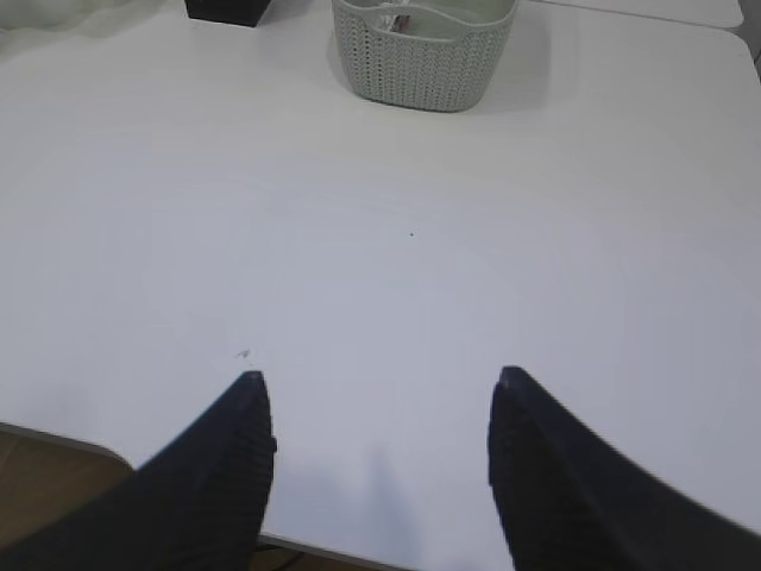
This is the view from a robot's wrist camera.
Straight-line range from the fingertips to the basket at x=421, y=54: 0.397 m.
